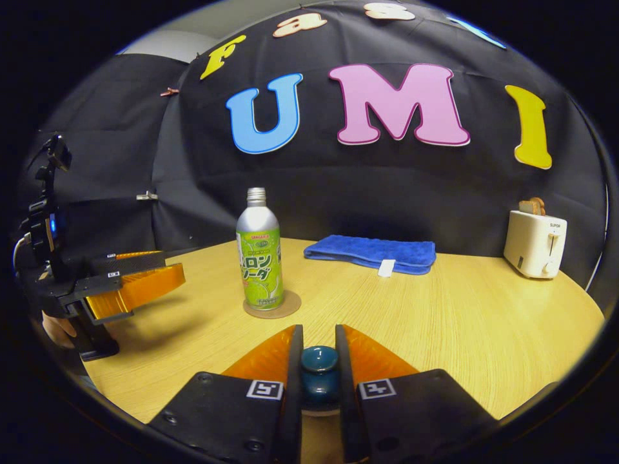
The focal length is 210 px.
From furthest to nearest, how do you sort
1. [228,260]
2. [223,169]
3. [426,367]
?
[223,169]
[228,260]
[426,367]

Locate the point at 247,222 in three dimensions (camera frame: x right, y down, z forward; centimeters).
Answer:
(-9.1, -1.6, 29.4)

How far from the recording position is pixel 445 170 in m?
0.474

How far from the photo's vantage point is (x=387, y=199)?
1.975 ft

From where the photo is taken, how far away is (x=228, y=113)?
0.706 m

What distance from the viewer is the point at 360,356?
0.092m

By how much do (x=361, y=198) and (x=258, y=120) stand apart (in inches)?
20.19

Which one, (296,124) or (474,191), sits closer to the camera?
(474,191)

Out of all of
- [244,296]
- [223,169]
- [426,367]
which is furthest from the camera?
[223,169]

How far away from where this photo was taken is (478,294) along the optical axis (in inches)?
11.32

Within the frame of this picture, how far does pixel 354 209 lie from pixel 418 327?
49.3cm

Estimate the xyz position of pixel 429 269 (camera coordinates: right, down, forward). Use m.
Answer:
(0.295, 0.102, 0.444)

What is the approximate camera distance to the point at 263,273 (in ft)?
0.996

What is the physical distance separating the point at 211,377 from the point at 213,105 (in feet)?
3.518

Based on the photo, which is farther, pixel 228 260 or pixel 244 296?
pixel 228 260

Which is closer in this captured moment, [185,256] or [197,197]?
[185,256]

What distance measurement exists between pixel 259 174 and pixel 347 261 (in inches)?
20.12

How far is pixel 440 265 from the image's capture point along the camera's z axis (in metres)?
0.480

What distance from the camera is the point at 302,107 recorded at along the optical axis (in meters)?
0.584

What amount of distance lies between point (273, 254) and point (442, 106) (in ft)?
2.029

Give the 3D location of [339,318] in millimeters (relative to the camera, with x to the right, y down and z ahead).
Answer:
(45, 148, 287)

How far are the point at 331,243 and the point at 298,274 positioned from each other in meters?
0.223

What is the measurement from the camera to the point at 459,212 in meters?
0.500
